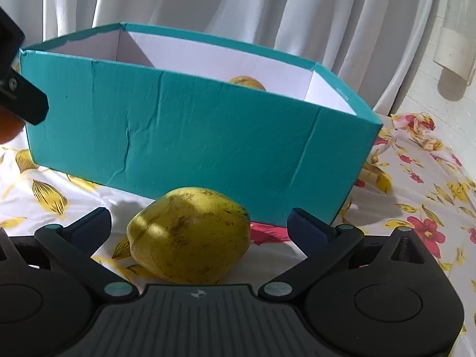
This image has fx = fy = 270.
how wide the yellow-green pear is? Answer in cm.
Roughly 5.9 centimetres.
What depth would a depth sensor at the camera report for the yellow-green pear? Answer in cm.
Roughly 13.1 centimetres.
